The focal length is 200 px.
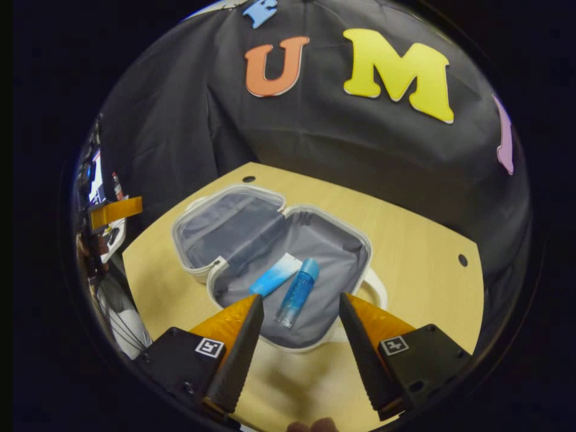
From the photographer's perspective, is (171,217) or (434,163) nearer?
(434,163)

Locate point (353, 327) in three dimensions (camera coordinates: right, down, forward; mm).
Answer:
(40, 81, 97)

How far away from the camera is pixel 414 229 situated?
1.574ft

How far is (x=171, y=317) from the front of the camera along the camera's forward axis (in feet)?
0.93

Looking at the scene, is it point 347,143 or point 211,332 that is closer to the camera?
point 211,332

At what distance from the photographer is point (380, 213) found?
54.4 cm

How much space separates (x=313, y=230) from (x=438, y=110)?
536mm

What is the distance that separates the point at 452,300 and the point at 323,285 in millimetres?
327

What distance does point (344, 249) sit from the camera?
0.41 meters

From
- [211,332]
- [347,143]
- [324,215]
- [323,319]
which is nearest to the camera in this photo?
[211,332]

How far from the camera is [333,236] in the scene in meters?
0.42

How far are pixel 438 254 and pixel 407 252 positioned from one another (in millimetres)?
113

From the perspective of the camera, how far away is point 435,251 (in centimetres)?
40.3

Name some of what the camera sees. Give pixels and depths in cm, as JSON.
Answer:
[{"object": "light wooden bench", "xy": [421, 252], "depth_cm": 40.5}, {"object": "blue cap", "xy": [309, 267], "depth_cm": 35.4}]

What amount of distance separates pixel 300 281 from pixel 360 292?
125 millimetres

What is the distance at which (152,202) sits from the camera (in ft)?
2.58

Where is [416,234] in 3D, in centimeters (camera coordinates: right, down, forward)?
(37.6, 6.0, 46.3)

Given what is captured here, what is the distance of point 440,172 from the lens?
0.43 meters
